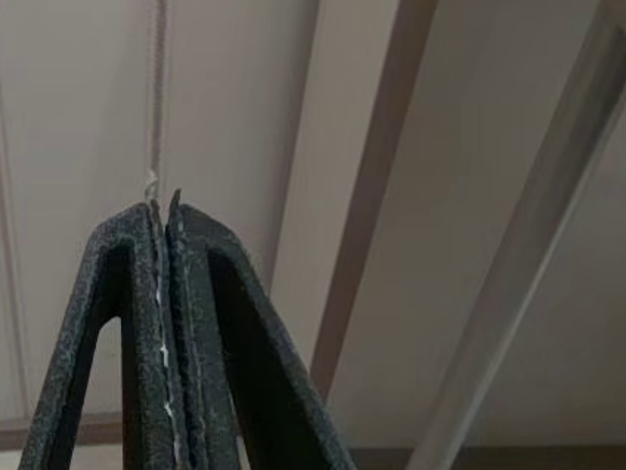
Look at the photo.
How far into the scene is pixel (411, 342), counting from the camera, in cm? 94.0 centimeters.
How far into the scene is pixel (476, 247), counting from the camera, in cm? 85.0 centimeters.
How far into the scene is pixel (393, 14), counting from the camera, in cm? 50.7 centimeters.
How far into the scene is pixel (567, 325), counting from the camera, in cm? 93.4 centimeters.
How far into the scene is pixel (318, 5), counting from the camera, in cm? 68.6 centimeters.
